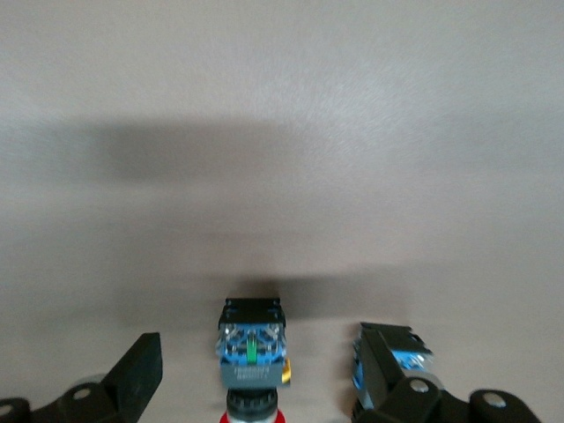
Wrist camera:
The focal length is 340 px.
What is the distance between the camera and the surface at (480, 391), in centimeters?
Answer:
10.1 centimeters.
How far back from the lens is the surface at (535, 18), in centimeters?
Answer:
17.3 centimeters.
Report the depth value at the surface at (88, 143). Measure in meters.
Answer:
0.173 meters.
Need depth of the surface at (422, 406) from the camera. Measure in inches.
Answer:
3.7 inches.
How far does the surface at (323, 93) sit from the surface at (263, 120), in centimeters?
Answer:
3.4 centimeters.
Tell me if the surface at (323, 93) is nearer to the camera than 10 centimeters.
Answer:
No.
